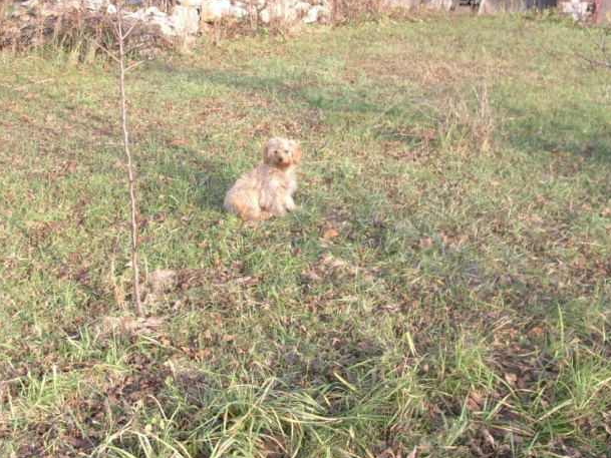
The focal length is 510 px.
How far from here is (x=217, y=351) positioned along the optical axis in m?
3.54

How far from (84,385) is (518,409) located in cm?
270

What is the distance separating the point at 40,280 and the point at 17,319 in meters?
0.47

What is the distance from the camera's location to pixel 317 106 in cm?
863

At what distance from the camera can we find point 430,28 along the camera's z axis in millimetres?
16004

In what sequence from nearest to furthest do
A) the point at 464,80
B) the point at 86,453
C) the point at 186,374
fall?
the point at 86,453
the point at 186,374
the point at 464,80

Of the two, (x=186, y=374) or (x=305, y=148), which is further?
(x=305, y=148)

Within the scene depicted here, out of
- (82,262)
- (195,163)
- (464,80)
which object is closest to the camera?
(82,262)

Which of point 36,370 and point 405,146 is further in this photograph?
point 405,146

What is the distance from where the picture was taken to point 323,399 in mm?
3166

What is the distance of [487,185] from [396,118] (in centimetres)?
237

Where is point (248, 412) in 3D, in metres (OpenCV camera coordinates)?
(-0.32, 1.04, 2.89)

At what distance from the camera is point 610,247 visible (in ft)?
17.3

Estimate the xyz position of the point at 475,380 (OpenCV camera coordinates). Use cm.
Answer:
(109, 97, 326)

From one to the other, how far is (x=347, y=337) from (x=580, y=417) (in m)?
1.54

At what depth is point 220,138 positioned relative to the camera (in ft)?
23.4

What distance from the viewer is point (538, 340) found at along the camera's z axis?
380cm

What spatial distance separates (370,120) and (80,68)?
575cm

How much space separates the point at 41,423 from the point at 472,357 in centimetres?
267

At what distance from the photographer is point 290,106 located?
8.59m

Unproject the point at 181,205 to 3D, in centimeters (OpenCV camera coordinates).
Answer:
(-131, -24, 534)

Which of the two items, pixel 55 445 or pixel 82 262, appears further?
pixel 82 262

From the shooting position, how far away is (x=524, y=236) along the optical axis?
17.4 ft
